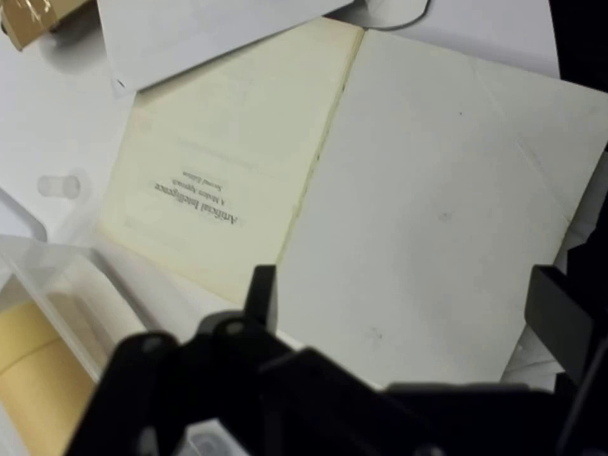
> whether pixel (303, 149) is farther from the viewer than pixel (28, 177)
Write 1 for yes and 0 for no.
0
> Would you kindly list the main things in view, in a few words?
Open book, gripper, clear container, yellowish cylinder, small translucent piece
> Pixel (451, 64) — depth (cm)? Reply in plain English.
32.2 cm, roughly.
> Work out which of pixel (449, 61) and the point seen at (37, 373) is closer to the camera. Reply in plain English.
Pixel (449, 61) is the nearer one.
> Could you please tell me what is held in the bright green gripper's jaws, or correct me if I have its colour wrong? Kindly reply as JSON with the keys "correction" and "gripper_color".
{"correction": "The gripper is black, not bright green.", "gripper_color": "black"}
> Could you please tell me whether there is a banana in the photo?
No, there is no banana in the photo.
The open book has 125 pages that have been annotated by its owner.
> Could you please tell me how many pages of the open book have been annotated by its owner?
125 pages
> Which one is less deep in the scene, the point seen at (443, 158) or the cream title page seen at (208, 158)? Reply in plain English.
The point seen at (443, 158), I think.
